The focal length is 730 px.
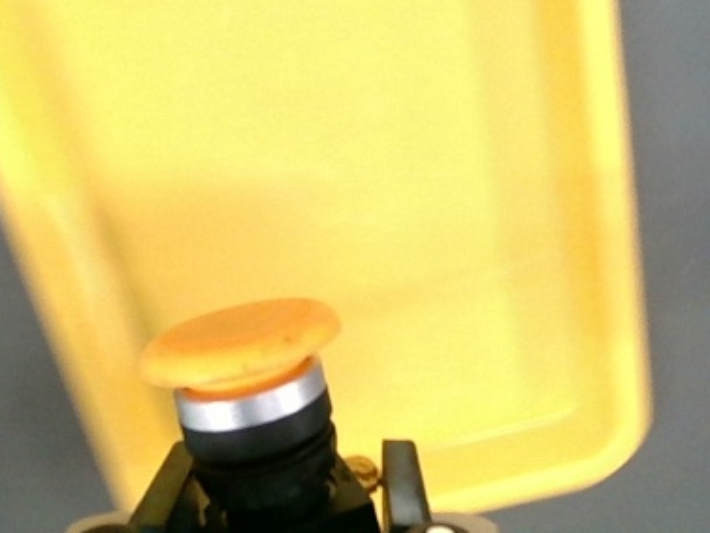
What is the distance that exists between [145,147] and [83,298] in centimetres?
7.5

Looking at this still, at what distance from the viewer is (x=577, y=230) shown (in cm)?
35.0

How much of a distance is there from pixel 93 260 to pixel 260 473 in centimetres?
23.2

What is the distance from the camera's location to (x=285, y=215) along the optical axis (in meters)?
0.343

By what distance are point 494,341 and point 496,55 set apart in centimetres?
14.5

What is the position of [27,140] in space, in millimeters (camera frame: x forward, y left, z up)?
(301, 139, 54)

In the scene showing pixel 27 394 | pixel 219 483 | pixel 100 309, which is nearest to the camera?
pixel 219 483

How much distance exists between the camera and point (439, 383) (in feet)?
1.275

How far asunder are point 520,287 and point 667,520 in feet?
0.608

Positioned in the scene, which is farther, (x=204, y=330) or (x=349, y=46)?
(x=349, y=46)

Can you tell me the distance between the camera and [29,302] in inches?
13.82

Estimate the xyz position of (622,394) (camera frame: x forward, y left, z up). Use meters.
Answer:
(0.371, -0.133, -0.064)

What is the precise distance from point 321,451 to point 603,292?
0.244 meters

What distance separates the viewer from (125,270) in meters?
0.347

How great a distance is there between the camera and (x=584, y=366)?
38.5cm

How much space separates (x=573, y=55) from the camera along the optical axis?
30.9cm

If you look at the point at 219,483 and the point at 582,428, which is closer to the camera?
the point at 219,483

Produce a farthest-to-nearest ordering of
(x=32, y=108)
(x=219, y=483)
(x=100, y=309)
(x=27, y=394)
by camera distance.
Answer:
(x=27, y=394), (x=100, y=309), (x=32, y=108), (x=219, y=483)

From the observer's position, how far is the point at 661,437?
16.38 inches

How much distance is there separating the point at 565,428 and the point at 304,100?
0.733ft

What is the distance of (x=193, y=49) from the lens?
310mm

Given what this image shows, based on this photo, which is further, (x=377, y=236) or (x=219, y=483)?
(x=377, y=236)

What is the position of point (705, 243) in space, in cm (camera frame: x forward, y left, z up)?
(37.2, -17.6, 1.2)
